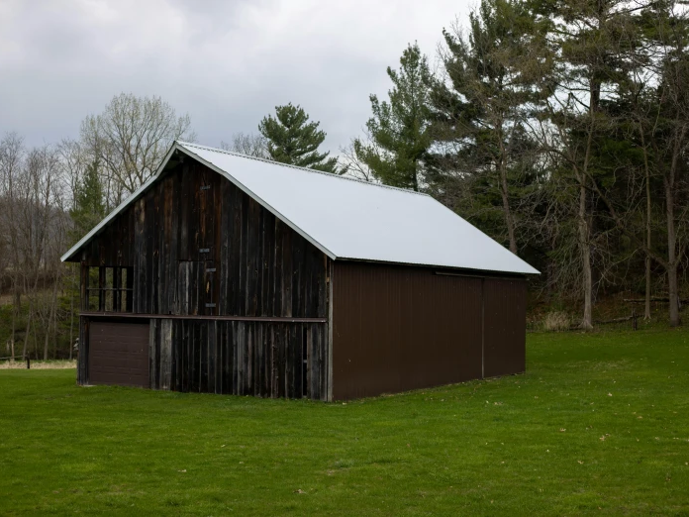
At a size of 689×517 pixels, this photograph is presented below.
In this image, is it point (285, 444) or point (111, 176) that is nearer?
point (285, 444)

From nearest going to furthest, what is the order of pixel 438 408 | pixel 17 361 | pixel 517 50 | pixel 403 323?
pixel 438 408
pixel 403 323
pixel 517 50
pixel 17 361

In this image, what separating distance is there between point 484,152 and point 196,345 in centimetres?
2705

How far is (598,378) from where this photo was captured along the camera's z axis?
2517cm

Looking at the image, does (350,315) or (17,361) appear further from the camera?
(17,361)

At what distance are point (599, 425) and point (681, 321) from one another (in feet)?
82.0

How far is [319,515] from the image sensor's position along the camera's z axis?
9349 mm

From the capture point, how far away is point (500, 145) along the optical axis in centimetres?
4241

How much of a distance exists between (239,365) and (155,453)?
28.3 feet

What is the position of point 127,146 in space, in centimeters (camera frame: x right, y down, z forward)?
(-1313, -679, 5219)

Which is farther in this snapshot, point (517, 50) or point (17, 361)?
point (17, 361)

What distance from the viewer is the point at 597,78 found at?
39.0 meters

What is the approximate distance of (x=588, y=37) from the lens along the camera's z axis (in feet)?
127

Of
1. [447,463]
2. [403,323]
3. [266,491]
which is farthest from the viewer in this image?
[403,323]

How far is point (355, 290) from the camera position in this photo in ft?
67.8

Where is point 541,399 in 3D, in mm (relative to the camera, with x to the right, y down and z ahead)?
(4553, 3269, 20134)

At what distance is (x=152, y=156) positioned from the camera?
51585 mm

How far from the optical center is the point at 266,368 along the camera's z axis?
20994 mm

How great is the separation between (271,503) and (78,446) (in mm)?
4923

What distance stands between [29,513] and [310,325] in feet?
37.6

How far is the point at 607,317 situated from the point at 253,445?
3358cm

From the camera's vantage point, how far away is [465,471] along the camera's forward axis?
38.2 feet

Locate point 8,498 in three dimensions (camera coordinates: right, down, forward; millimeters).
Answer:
(-3851, 2751, 9884)
